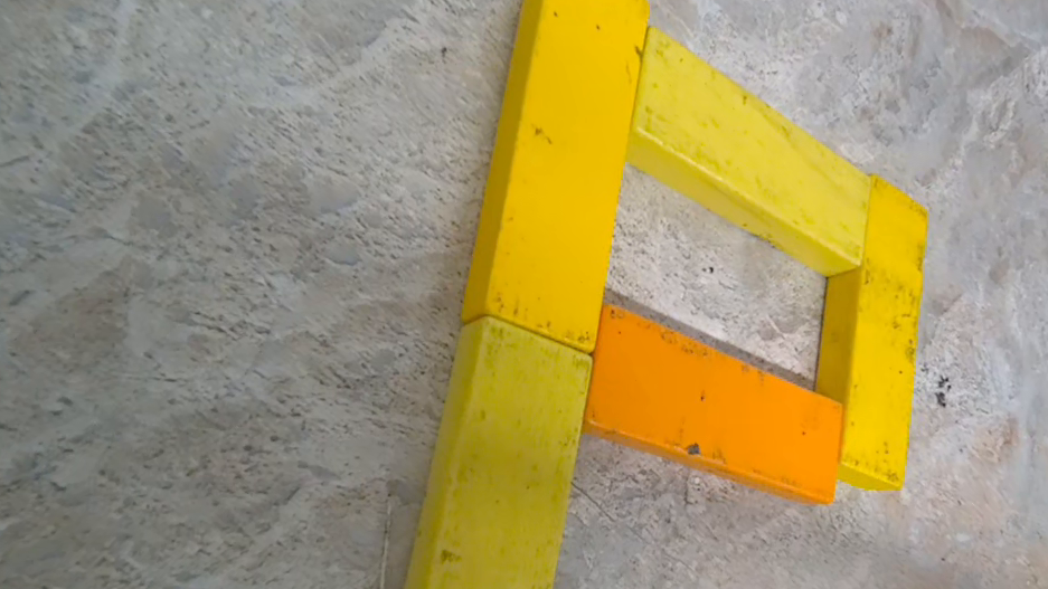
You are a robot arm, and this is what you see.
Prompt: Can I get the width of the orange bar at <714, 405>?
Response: 2.9 cm

